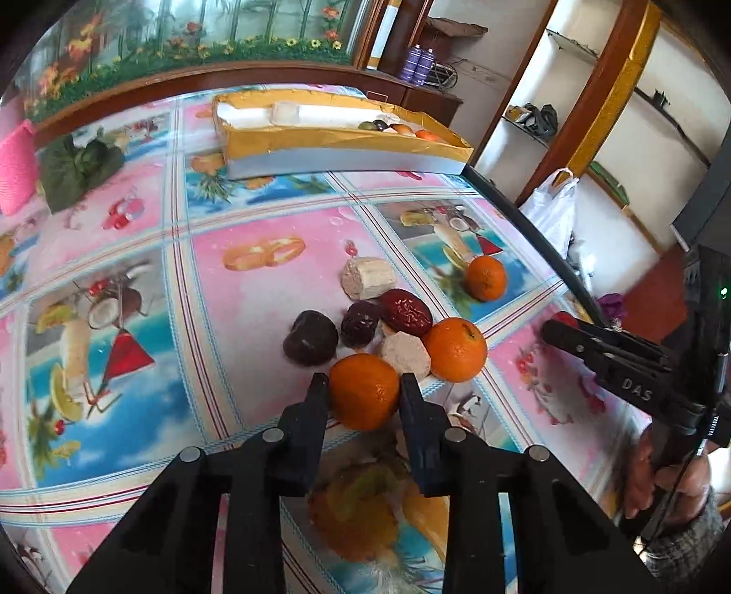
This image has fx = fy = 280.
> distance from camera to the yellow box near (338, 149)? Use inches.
About 8.6 in.
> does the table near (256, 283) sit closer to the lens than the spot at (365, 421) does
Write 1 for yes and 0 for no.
0
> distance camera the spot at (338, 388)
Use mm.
About 110 mm.
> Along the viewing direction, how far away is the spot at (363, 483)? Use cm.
About 10.7 cm.
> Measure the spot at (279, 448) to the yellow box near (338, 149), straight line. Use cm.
About 23.4 cm.
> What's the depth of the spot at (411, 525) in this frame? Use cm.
About 9.9 cm.
